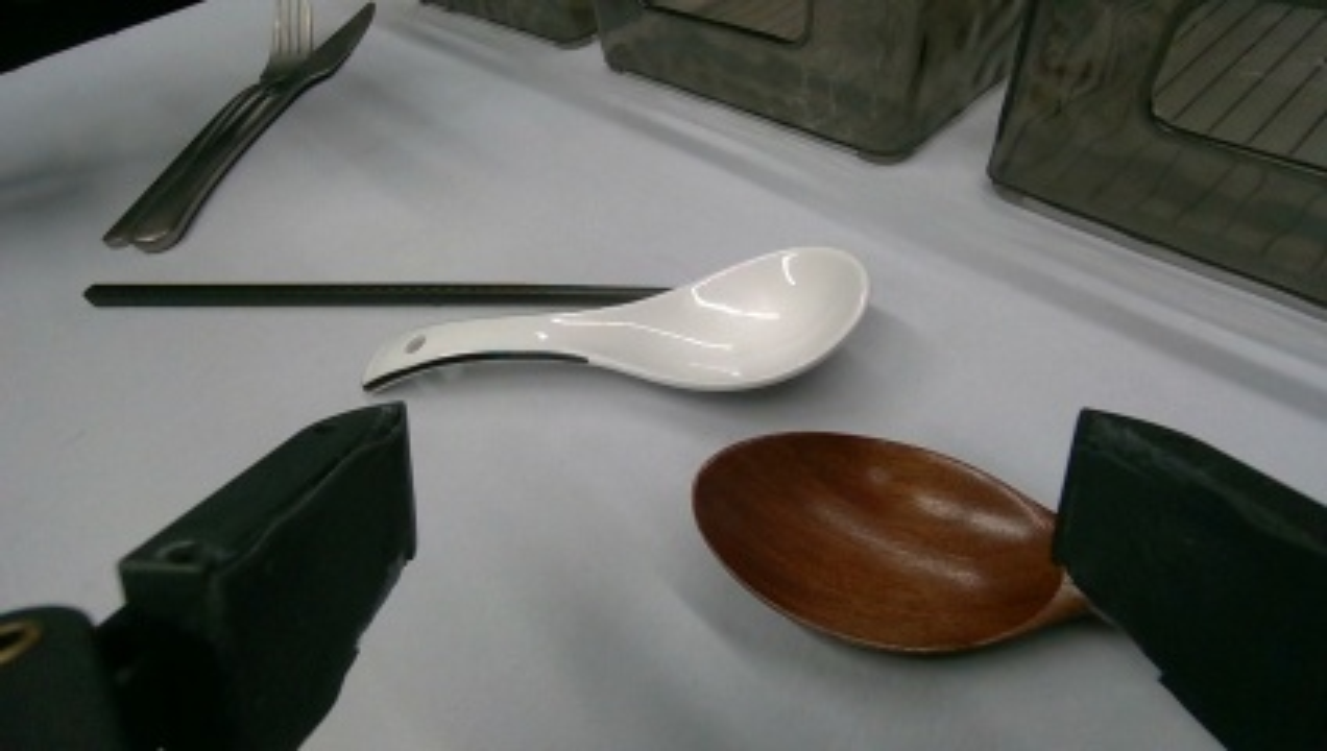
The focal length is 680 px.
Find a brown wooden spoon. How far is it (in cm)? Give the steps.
Location: (871, 536)
Edge pixels: (873, 647), (913, 447)
Size in the image = sqrt((913 - 873)**2 + (647 - 447)**2) = 204 px
Physical size ~ 3.9 cm
Distance = focal length * physical size / size in the image = 680 * 3.9 / 204 = 13.0 cm
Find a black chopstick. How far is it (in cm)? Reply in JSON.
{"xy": [107, 295], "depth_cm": 23.5}
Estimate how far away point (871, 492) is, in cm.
12.9
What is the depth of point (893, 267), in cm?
18.5
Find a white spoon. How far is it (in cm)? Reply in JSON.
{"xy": [724, 336], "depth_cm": 16.4}
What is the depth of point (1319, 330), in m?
0.15
